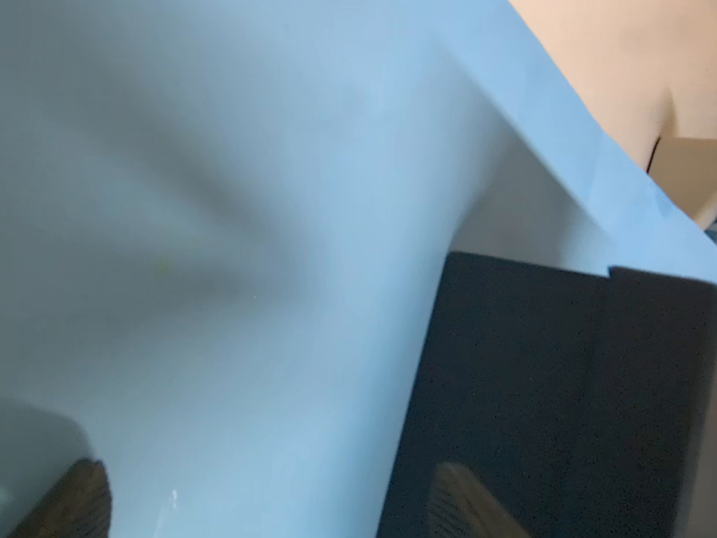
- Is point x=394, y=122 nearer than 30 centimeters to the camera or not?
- Yes
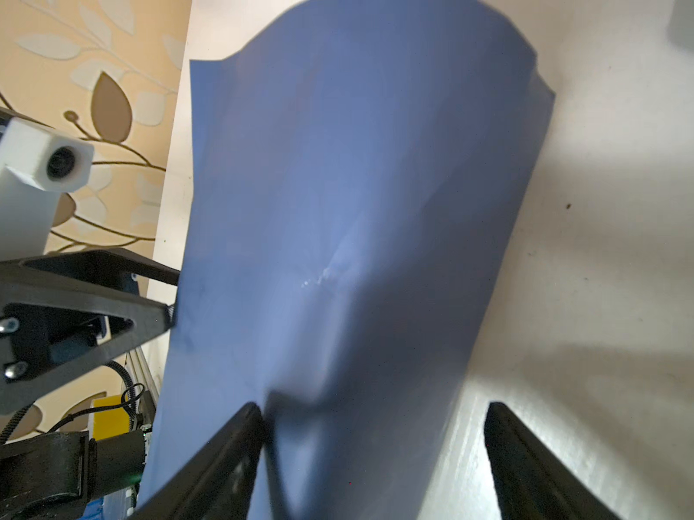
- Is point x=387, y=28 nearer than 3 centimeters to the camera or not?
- No
